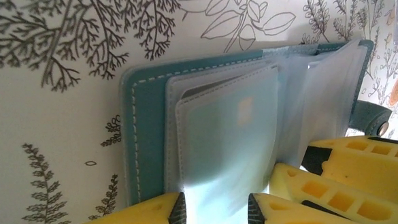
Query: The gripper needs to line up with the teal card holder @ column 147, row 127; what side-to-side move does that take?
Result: 2.1 centimeters left.
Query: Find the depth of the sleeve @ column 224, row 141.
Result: 10.1 centimeters.
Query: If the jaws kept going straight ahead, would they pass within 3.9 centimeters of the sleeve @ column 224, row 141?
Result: Yep.
